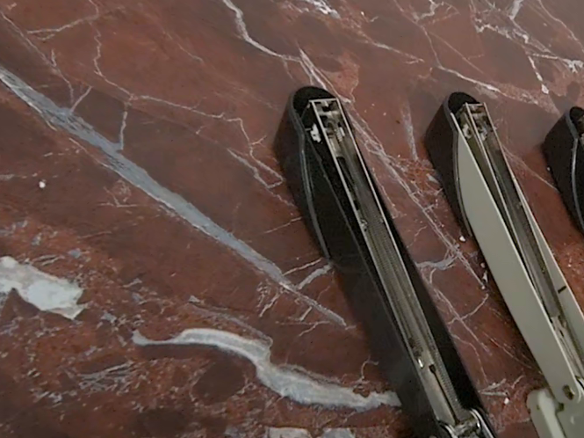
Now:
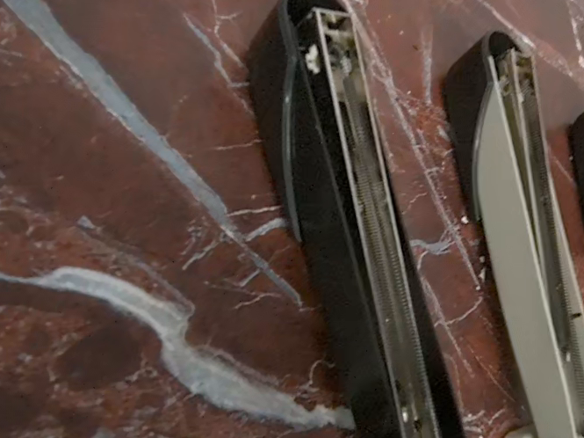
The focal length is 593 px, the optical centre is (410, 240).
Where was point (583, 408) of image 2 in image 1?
[580, 358]
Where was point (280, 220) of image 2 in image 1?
[320, 269]
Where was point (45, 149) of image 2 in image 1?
[160, 259]
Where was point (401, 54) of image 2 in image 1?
[387, 129]
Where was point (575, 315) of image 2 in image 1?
[561, 289]
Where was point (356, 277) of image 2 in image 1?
[375, 294]
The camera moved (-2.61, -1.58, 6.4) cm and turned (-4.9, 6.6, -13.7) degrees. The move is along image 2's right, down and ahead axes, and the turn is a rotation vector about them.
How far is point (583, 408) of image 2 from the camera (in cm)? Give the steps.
In image 1: (580, 358)
Lens distortion: small, but non-square pixels can throw off triangulation
Depth by eye ≈ 20.2 cm
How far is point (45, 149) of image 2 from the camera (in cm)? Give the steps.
In image 1: (160, 259)
Lens distortion: small, but non-square pixels can throw off triangulation
Depth by eye ≈ 13.8 cm
